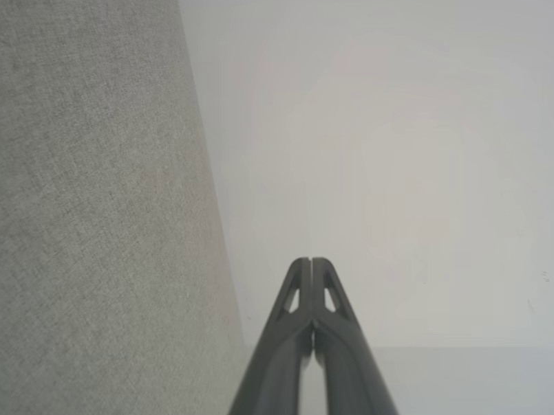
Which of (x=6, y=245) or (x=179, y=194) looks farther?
(x=179, y=194)

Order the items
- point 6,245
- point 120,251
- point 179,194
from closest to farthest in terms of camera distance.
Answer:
point 6,245 < point 120,251 < point 179,194

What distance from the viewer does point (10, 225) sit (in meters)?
0.155

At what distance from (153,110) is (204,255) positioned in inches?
6.39

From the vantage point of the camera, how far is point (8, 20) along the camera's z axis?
0.156 meters

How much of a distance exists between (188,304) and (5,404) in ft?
0.594

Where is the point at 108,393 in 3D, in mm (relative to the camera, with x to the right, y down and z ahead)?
(-102, 113, 213)

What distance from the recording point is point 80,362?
0.627 feet

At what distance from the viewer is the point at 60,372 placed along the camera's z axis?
0.586ft

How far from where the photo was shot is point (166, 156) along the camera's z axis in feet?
0.957

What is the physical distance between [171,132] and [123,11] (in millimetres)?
94

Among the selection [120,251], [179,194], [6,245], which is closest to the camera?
[6,245]

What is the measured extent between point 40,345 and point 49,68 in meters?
0.135

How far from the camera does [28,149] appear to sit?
0.165 metres

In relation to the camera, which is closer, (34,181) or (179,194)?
(34,181)

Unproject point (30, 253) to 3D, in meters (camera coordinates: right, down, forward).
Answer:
(-0.112, 0.021, 0.164)

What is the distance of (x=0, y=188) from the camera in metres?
0.151

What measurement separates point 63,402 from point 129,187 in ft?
0.421

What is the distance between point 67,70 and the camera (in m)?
0.189

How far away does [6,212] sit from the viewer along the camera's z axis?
15.4 cm

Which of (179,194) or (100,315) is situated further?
(179,194)

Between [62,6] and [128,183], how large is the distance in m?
0.104

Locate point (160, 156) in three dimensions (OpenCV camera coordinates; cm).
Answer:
(-9.3, -4.1, 28.2)
